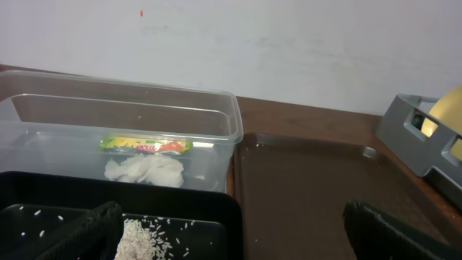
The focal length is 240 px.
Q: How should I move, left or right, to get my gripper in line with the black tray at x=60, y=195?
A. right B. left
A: B. left
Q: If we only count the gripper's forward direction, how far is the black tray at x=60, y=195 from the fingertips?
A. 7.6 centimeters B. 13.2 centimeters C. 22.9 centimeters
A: B. 13.2 centimeters
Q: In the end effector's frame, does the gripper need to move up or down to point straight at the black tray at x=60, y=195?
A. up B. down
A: B. down
